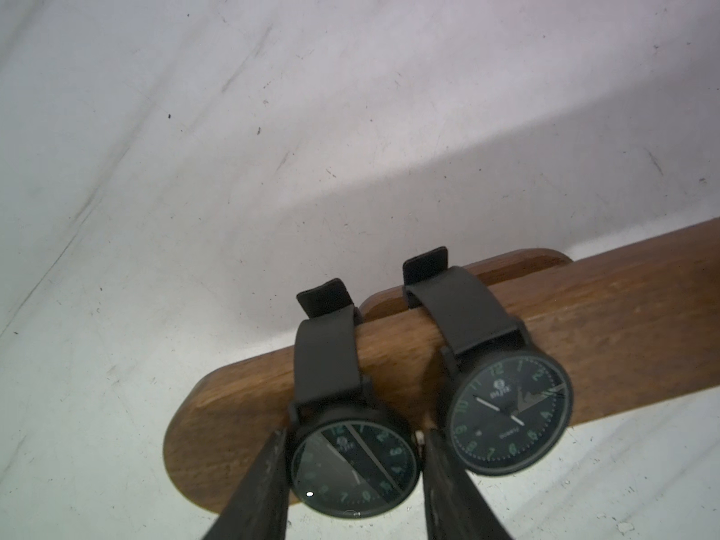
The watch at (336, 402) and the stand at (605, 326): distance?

8.0 cm

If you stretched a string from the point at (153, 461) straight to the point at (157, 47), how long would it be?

22.7 cm

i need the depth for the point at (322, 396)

8.3 cm

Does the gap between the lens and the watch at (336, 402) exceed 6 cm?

yes

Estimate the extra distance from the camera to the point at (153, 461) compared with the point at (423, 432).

8.7 cm

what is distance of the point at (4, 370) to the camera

17.7 cm

